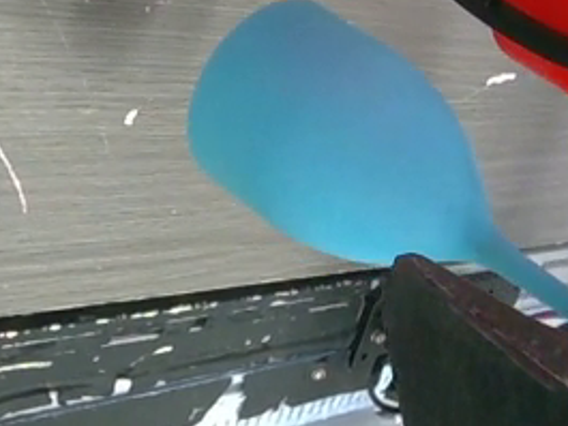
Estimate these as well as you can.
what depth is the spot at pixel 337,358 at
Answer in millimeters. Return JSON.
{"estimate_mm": 655}
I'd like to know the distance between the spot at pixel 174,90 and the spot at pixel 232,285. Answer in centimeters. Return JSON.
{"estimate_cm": 15.5}
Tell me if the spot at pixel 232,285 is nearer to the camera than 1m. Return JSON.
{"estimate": true}
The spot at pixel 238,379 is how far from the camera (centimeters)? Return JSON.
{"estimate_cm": 59.0}
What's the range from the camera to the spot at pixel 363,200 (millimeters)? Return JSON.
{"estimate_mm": 297}
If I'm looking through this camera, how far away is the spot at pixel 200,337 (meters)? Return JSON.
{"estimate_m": 0.546}
